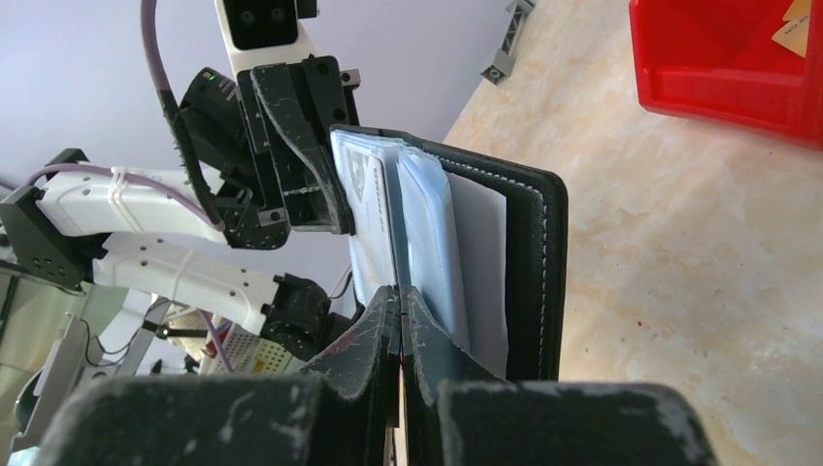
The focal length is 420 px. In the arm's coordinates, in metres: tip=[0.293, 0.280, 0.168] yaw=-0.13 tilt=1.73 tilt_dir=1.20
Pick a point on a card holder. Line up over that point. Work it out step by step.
Card holder: pixel (533, 188)
Going straight down, the gripper lands at: (673, 432)
Gap right in the image ~ 0.063 m (as if seen from straight overhead; perspective puts the point's pixel left of the landing spot)
Gap up in the image ~ -0.024 m (as if seen from straight overhead; perspective puts the point's pixel above the landing spot)
Image right, in the arm's axes = (cos(yaw), sin(yaw)) = (cos(-0.13), sin(-0.13)) = (0.992, -0.130)
Image up, in the arm's axes = (-sin(yaw), cos(yaw)) = (0.130, 0.992)
Move = gap right * image right + gap up * image up = 0.063 * (0.992, -0.130) + (-0.024) * (0.130, 0.992) = (0.059, -0.032) m
Goal = tip + move = (0.293, 0.280) + (0.059, -0.032) = (0.352, 0.248) m
Length of the move = sqrt(0.059**2 + (-0.032)**2) = 0.067 m
Lined up already (within 0.02 m)? 0.067 >= 0.02, so no
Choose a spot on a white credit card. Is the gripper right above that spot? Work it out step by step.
White credit card: pixel (361, 170)
Going straight down, the gripper lands at: (673, 432)
Gap right in the image ~ 0.015 m (as if seen from straight overhead; perspective puts the point's pixel left of the landing spot)
Gap up in the image ~ 0.040 m
Image right, in the arm's axes = (cos(yaw), sin(yaw)) = (cos(-0.13), sin(-0.13)) = (0.992, -0.130)
Image up, in the arm's axes = (-sin(yaw), cos(yaw)) = (0.130, 0.992)
Move = gap right * image right + gap up * image up = 0.015 * (0.992, -0.130) + 0.040 * (0.130, 0.992) = (0.020, 0.038) m
Goal = tip + move = (0.293, 0.280) + (0.020, 0.038) = (0.313, 0.318) m
Length of the move = sqrt(0.020**2 + 0.038**2) = 0.043 m
Lined up (within 0.02 m)? 0.043 >= 0.02, so no
